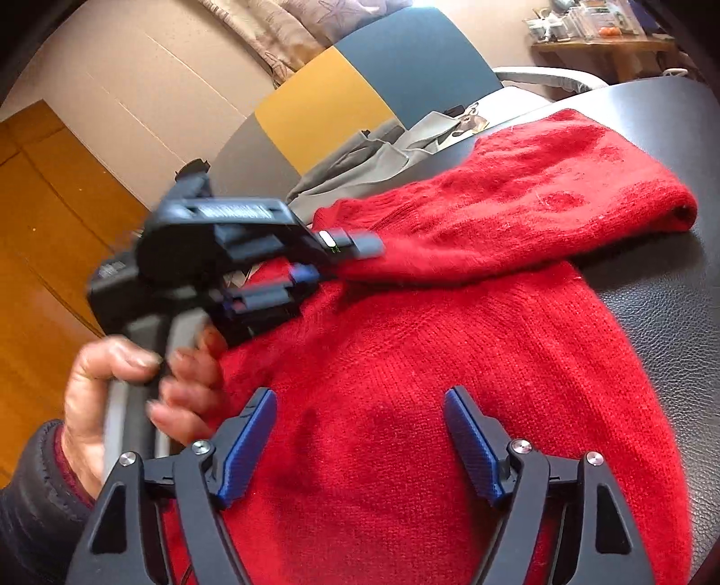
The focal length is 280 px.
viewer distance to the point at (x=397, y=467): 0.108 m
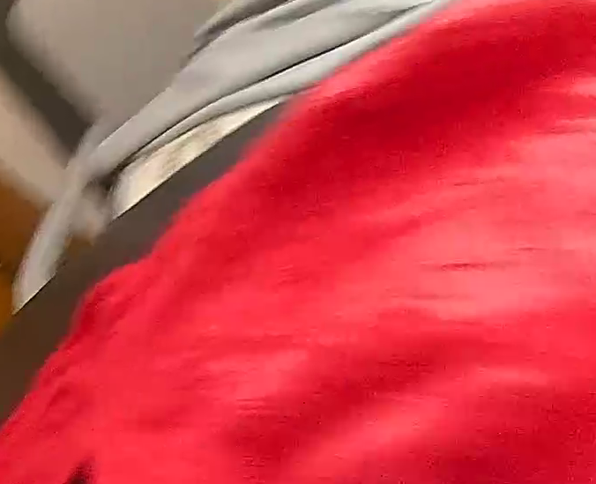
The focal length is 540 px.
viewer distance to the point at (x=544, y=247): 0.187 m
